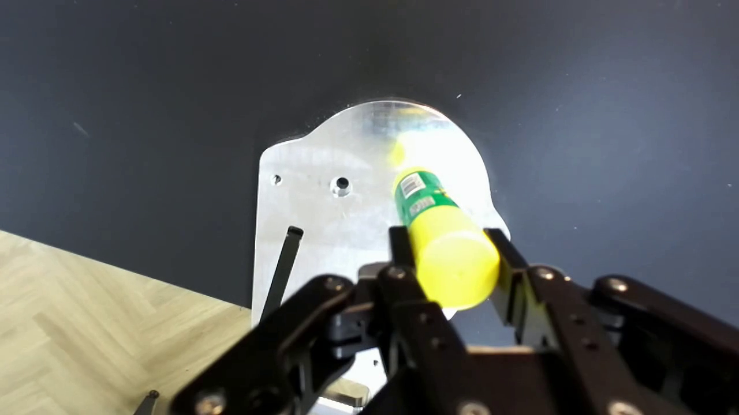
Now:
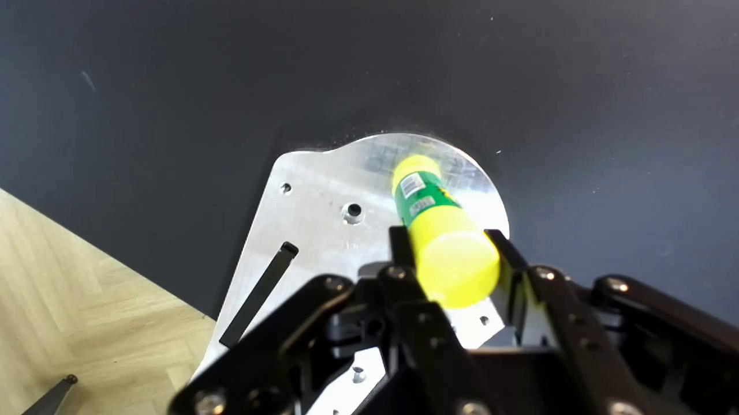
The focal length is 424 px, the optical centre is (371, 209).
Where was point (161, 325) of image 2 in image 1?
[218, 328]
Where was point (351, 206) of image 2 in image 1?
[338, 180]
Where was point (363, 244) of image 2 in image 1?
[357, 211]
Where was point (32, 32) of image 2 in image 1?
[20, 98]
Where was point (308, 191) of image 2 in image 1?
[296, 177]
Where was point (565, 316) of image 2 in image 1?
on the gripper
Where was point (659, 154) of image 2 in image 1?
[610, 59]
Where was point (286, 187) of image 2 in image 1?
[276, 178]
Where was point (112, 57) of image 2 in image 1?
[93, 102]
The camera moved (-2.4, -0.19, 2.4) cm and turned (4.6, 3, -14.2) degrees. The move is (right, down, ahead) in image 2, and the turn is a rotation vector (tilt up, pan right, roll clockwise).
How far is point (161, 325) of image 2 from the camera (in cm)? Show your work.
In image 1: (218, 328)
Lens distortion: small
Corrected for the turn = (218, 328) rotated by (-4.6, -3, 14.2) degrees = (159, 322)
Parallax in y = 322 - 325 = -3 px, too small to triangulate
Depth by eye ≈ 123.2 cm
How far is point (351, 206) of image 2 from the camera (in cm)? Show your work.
In image 1: (338, 180)
Lens distortion: small
Corrected for the turn = (338, 180) rotated by (-4.6, -3, 14.2) degrees = (320, 204)
Parallax in x = 320 - 351 = -31 px
Pixels from centre = 320 - 371 = -51 px
Depth = (focal length * move right - pixels from centre * move ahead) / parallax = (424 * (-2.4) - (-51) * 2.4) / (-31) = (-1017.6 - (-122.4)) / (-31) = -895.2 / (-31) = 28.9 cm
